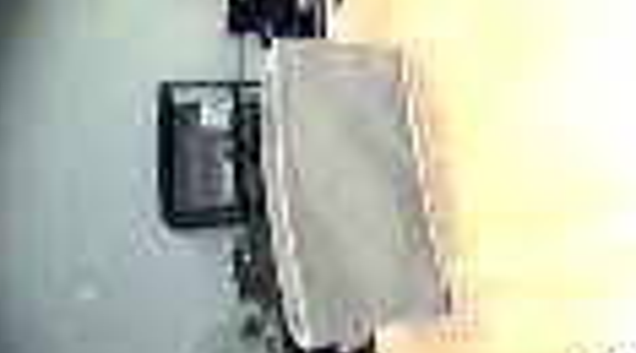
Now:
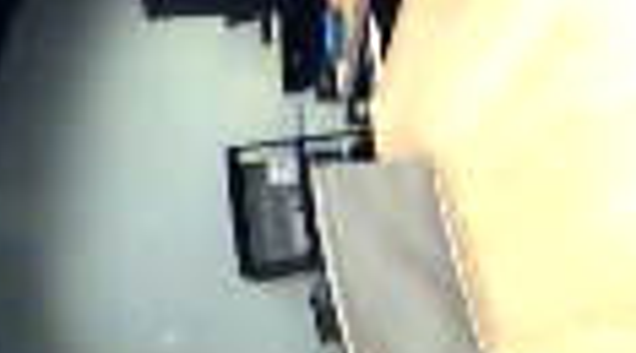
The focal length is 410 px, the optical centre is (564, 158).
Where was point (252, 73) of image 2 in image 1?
[197, 10]
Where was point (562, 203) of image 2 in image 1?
[572, 49]
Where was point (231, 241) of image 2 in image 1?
[155, 185]
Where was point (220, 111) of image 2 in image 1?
[159, 47]
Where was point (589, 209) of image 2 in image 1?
[608, 44]
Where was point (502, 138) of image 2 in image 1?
[502, 0]
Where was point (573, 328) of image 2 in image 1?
[567, 195]
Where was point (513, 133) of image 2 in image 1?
out of view
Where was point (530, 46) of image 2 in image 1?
out of view
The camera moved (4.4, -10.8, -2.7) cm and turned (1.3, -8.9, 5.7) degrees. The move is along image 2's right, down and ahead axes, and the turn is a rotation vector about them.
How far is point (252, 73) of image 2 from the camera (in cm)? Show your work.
Match in image 1: (197, 10)
Lens distortion: too large to triangulate
Depth ≈ 274.2 cm
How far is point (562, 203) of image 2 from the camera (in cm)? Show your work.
Match in image 1: (572, 49)
Lens distortion: small
With the camera's turn undone = (572, 49) rotated by (-1.3, 8.9, -5.7) degrees = (626, 54)
Parallax in y = 54 − 203 = -149 px
Pixels from centre = 54 − 158 = -104 px
Depth = (focal length × move down − pixels from centre × move ahead) ÷ parallax = (410 × (-10.8) − (-104) × (-2.7)) ÷ (-149) = (-4428 − 280.8) ÷ (-149) = -4708.8 ÷ (-149) = 31.6 cm
